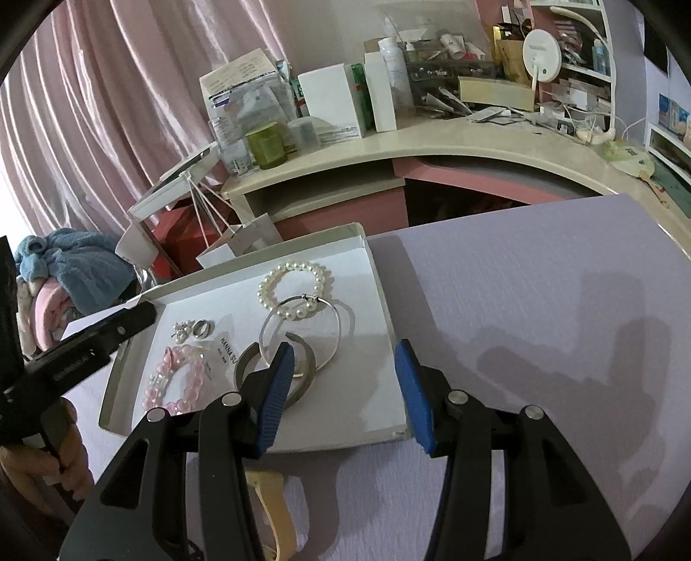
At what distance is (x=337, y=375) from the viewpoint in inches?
7.00

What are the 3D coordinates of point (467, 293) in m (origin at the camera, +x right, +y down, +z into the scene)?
(0.097, 0.010, 0.196)

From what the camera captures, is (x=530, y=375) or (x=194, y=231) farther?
(x=194, y=231)

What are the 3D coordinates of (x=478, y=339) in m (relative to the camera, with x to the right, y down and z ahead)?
(0.094, 0.041, 0.168)

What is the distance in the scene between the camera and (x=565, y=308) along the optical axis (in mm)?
157

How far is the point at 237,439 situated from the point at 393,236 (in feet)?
0.77

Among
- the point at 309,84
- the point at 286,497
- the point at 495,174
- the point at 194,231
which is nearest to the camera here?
the point at 286,497

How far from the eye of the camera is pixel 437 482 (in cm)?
11.3

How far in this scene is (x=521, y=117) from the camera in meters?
0.48

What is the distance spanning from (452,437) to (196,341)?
0.25 metres

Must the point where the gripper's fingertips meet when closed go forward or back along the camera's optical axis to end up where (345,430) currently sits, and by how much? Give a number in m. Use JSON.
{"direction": "forward", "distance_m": 0.020}

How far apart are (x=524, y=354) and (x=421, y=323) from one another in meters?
0.08

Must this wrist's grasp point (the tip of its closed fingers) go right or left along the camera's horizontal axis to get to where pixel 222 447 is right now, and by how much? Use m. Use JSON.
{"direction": "left", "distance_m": 0.033}

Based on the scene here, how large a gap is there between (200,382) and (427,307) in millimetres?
199

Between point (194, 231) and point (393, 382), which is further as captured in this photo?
point (194, 231)

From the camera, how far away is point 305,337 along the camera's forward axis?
207 mm

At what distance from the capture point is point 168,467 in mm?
47

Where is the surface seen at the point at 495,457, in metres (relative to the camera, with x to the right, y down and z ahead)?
(0.088, 0.104, 0.112)

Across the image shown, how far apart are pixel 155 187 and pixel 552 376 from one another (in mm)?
879

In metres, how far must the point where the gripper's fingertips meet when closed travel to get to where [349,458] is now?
0.07

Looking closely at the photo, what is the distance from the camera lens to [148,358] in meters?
0.23

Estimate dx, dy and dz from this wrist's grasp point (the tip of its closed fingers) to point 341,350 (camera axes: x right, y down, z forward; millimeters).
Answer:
(-4, 14, 62)

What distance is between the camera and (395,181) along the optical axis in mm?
565

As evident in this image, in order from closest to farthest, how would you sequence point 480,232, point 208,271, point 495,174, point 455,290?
point 455,290, point 480,232, point 208,271, point 495,174

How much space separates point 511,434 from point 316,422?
5.01 inches

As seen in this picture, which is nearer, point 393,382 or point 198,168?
point 393,382

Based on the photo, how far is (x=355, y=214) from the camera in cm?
61.8
